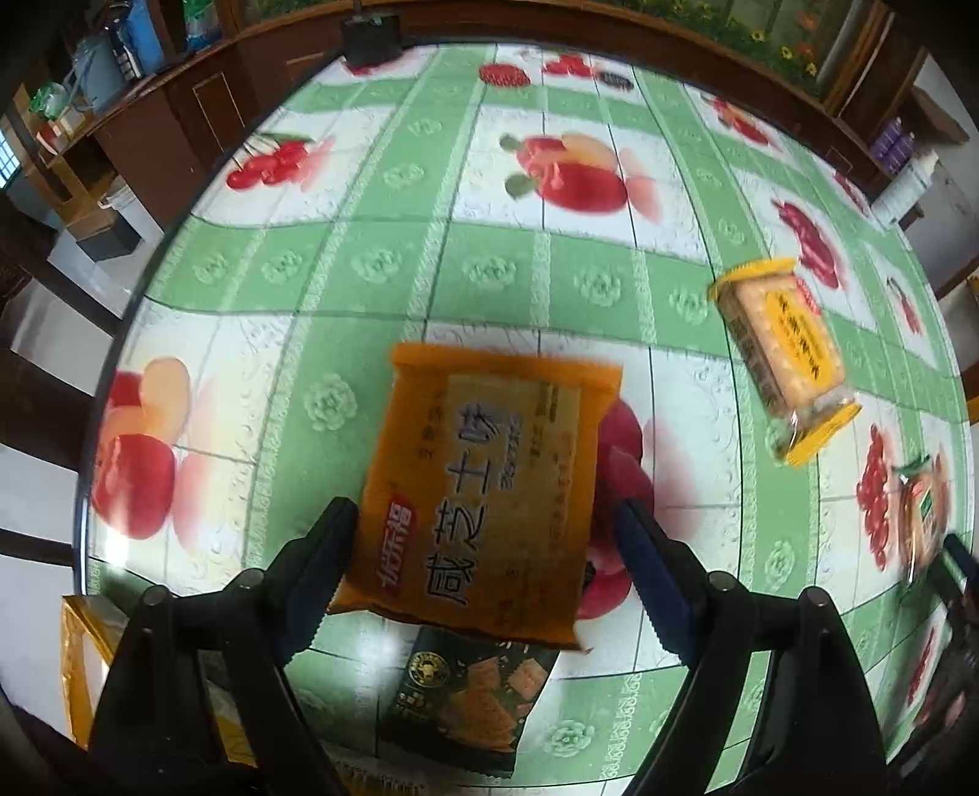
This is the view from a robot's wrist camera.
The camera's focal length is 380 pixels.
Tell me how far it is between the yellow cracker pack at (783, 355) and the dark green packet at (471, 698). Reply in plain English. The vector from the yellow cracker pack to the dark green packet at (471, 698) has a length of 0.187 m.
Could you estimate how far the yellow cracker pack is from the camera? Reply in plain English. The camera depth at the yellow cracker pack is 0.130 m.
The orange snack packet at (490, 489) — how wide is it in reality? Reply in plain English. The real-world width of the orange snack packet at (490, 489) is close to 0.067 m.
Which is nearest the camera out of the fruit-print tablecloth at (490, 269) and the dark green packet at (471, 698)? Reply in plain English. When the fruit-print tablecloth and the dark green packet at (471, 698) are compared by distance to the camera, the closer is the dark green packet.
